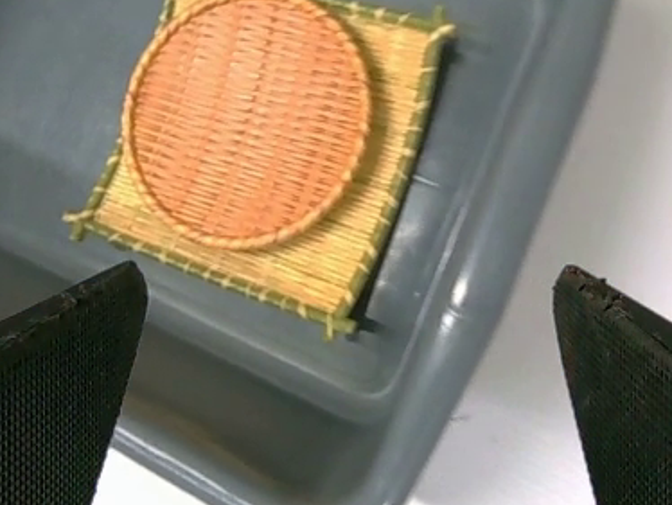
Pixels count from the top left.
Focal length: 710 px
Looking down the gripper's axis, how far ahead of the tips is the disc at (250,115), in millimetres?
I'd say 257 millimetres.

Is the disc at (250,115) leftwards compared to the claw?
yes

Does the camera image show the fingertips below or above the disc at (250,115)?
The fingertips appear below the disc at (250,115) in the camera image.

